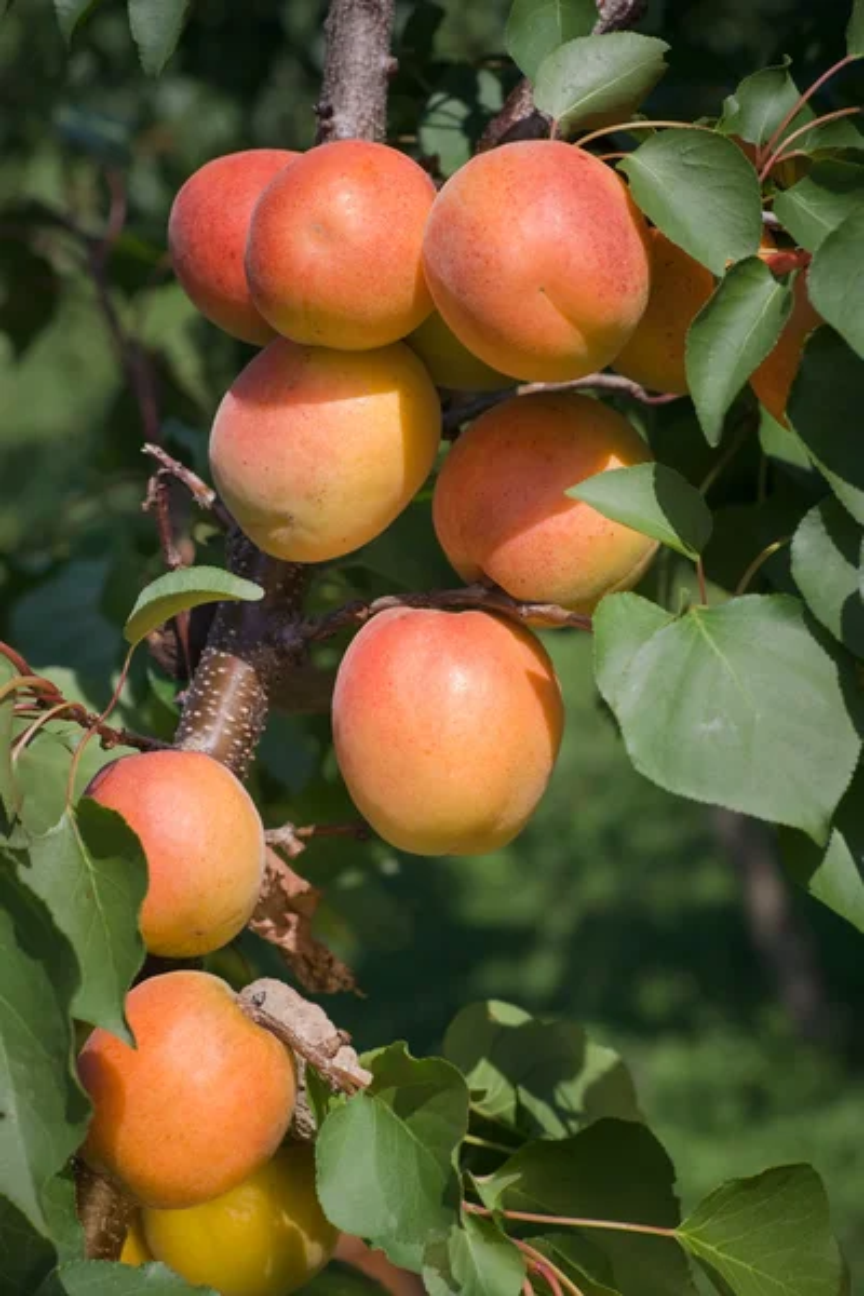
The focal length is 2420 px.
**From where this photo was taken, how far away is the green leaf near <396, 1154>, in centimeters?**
50.7

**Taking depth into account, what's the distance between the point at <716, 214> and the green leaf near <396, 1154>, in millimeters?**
206

